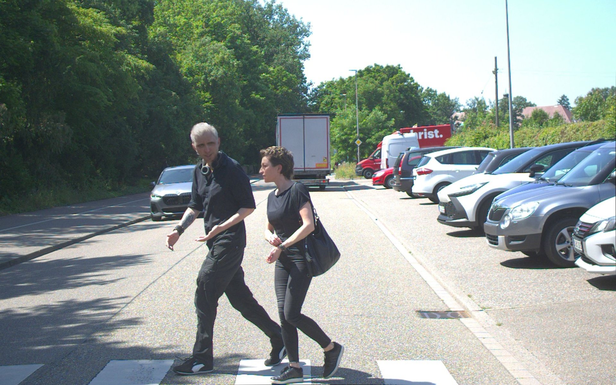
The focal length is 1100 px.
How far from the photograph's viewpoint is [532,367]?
327 inches

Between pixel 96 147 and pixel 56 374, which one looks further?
pixel 96 147

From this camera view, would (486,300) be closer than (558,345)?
No

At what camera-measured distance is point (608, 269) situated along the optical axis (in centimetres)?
1169

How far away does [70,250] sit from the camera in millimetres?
21485

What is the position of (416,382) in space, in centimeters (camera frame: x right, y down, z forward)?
(78, 137, 782)

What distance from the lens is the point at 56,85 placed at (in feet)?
129

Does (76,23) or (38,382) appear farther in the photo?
(76,23)

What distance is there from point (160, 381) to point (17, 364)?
1.64 m

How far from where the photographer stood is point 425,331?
1002 cm

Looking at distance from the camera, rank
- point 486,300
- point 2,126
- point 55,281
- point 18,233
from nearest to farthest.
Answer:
point 486,300, point 55,281, point 18,233, point 2,126

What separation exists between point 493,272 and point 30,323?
248 inches

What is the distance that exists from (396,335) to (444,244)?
957cm

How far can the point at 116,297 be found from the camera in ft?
41.7

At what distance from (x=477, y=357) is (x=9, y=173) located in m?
31.1

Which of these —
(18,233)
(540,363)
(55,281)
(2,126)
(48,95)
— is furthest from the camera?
(48,95)

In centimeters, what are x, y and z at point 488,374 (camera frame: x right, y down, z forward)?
(133, 135, 802)

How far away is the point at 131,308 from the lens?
38.6 ft

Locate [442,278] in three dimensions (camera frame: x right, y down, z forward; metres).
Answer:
(1.79, 1.18, 14.43)

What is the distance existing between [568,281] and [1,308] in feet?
21.5

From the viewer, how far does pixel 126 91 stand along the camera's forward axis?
52.4 meters

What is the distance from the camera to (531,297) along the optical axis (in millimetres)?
12006

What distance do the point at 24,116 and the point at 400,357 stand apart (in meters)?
30.2
